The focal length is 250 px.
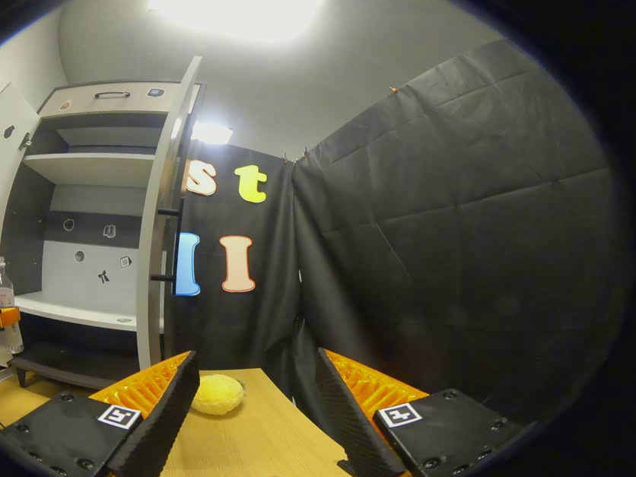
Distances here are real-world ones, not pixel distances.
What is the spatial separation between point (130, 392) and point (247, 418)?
2.340 ft

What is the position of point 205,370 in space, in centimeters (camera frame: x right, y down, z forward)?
(-48.4, 69.9, 88.8)

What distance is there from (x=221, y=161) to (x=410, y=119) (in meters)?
0.894

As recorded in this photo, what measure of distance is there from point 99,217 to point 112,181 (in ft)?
0.483

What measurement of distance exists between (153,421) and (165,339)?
16.28 inches

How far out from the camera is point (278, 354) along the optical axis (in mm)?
1078

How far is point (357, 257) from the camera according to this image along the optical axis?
91.6 cm

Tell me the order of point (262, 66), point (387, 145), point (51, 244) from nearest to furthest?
point (51, 244) → point (387, 145) → point (262, 66)

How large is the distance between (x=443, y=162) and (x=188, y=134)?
0.683 meters

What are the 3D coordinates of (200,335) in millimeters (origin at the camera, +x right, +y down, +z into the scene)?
(-500, 495, 907)

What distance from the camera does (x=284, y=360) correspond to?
3.517 feet

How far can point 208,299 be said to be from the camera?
3.108 ft

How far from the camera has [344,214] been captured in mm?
995

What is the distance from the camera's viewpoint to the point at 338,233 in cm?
100.9

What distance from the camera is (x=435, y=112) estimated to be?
0.615 m

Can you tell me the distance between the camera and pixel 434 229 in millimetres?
662

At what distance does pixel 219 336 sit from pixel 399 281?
2.657 ft

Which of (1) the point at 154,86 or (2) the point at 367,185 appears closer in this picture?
(1) the point at 154,86

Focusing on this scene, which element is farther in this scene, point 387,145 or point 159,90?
point 387,145

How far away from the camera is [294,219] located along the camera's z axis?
1.267 m

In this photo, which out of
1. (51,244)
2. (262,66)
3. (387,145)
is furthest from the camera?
(262,66)

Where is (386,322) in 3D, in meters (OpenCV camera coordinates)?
(0.251, 0.317, 0.774)
